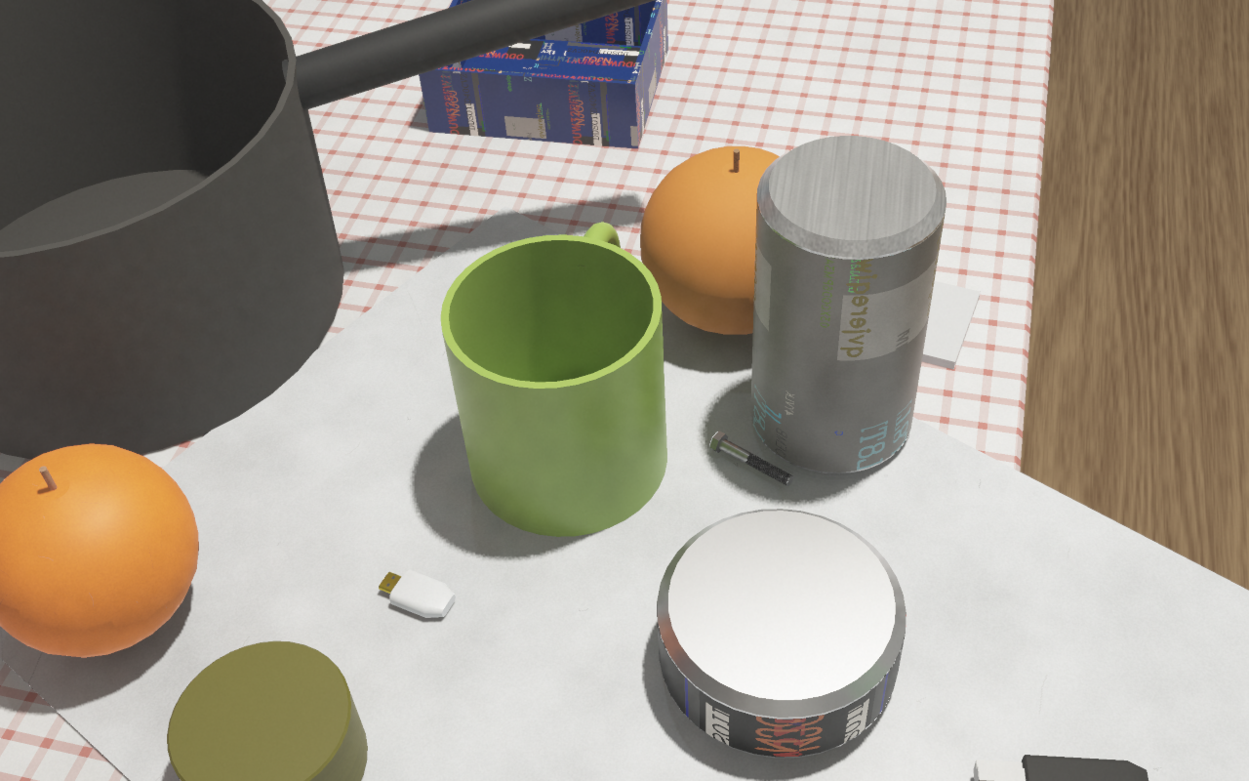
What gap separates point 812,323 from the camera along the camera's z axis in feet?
1.60

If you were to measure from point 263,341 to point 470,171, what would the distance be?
16.8cm

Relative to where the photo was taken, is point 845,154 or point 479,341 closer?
point 845,154

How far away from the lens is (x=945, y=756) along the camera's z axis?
46.3 cm

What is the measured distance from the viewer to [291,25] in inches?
31.38

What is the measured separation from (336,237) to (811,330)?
0.815 ft

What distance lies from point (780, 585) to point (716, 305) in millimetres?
138

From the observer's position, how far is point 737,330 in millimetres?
579

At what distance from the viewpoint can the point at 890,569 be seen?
18.80 inches

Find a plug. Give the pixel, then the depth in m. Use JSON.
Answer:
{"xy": [418, 594], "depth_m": 0.511}

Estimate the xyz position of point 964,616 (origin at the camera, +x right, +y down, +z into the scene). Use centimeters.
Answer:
(12.4, 8.2, 50.1)

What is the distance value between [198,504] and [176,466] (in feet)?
0.08

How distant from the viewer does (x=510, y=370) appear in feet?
1.86

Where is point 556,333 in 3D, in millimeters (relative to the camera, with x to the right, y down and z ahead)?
(-28, -23, 561)

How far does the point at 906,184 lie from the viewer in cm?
47.9

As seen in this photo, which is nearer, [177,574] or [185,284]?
[177,574]

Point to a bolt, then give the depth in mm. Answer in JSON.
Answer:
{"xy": [748, 458], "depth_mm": 549}

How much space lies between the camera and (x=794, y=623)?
18.15 inches

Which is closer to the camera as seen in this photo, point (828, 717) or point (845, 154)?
point (828, 717)
